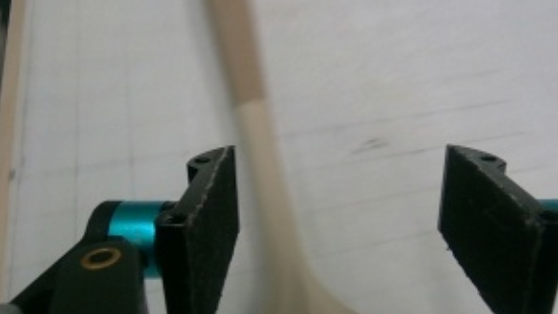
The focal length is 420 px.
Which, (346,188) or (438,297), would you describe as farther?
(346,188)

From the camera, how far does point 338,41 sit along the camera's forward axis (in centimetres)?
22.7

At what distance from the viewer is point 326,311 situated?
158 mm

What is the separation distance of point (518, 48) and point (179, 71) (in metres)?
0.187

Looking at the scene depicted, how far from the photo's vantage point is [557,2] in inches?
9.86

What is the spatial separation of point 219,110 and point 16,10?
0.418 feet

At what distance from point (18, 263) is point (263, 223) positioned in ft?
0.316

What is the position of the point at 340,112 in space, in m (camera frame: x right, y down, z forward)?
(0.030, -0.022, 0.204)

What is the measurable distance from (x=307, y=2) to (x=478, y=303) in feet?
0.584

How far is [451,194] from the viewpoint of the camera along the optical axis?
0.100 meters

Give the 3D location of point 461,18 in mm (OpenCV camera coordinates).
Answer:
(107, -81, 240)

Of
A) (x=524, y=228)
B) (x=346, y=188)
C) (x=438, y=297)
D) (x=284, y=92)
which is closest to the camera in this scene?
(x=524, y=228)

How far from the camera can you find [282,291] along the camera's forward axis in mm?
162

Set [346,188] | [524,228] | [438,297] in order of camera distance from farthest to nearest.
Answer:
1. [346,188]
2. [438,297]
3. [524,228]

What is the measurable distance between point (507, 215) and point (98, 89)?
0.618ft

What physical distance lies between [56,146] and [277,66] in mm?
110

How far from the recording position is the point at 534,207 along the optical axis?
0.070 metres

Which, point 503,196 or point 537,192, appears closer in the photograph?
point 503,196

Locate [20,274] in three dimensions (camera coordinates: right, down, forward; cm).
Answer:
(-9.9, 4.5, 16.3)

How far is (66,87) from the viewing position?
0.672ft

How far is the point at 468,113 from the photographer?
0.679 feet

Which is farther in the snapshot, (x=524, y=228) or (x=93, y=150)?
(x=93, y=150)

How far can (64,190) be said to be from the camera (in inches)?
7.08
